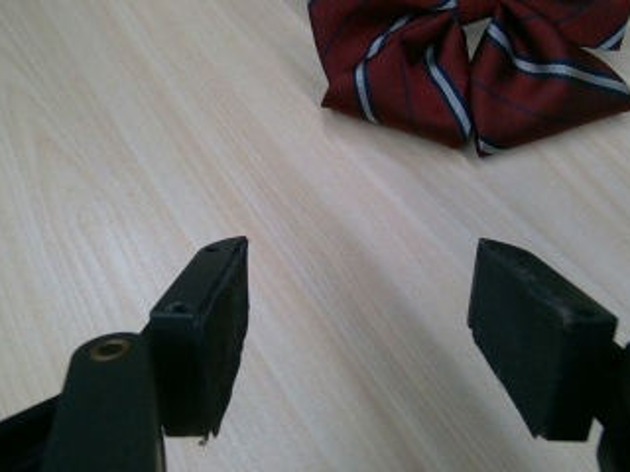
- In three-dimensional space, how far apart are the spot at pixel <105, 162> and the spot at pixel <217, 301>?
Options: 10.0 centimetres | 45.9 centimetres | 27.6 centimetres | 16.6 centimetres
- 16.6 centimetres
- Report the depth value at the spot at pixel <217, 301>.
Options: 7.8 centimetres | 3.6 centimetres
- 7.8 centimetres
- What depth would a depth sensor at the camera report for the spot at pixel <178, 117>?
Options: 21.4 centimetres | 10.0 centimetres | 14.6 centimetres | 31.2 centimetres
- 21.4 centimetres
- Give me the direct distance from the spot at pixel <611, 421> to the spot at pixel <516, 154>.
Options: 14.0 centimetres | 9.0 centimetres
- 14.0 centimetres
